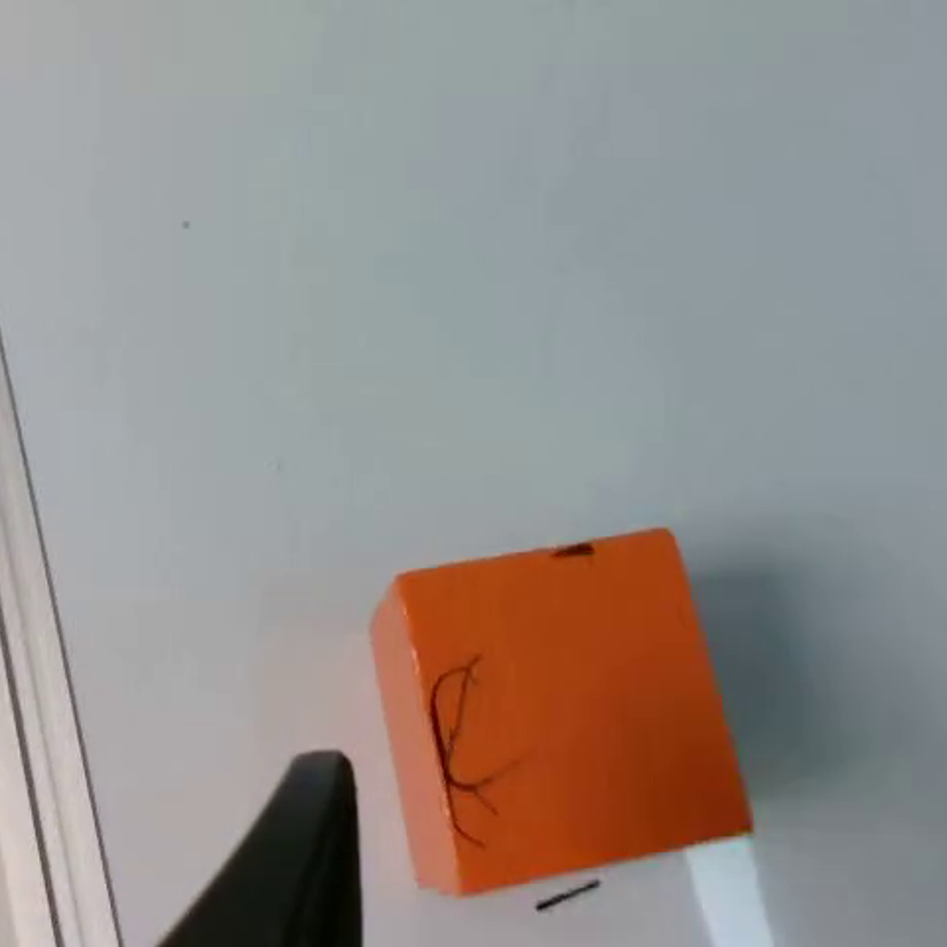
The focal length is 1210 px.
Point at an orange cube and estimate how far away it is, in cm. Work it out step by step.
Location: (561, 740)
Opposite edges: (520, 552), (587, 867)
Apparent span = sqrt((587 - 520)^2 + (867 - 552)^2) = 322 px
Real span ≈ 5.1 cm
Depth = focal length * real span / apparent span = 1210 * 5.1 / 322 = 19.2 cm
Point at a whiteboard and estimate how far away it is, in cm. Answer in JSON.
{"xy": [381, 287], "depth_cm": 28.1}
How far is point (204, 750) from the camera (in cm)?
24.0
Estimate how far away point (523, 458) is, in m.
0.273
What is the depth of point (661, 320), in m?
0.291
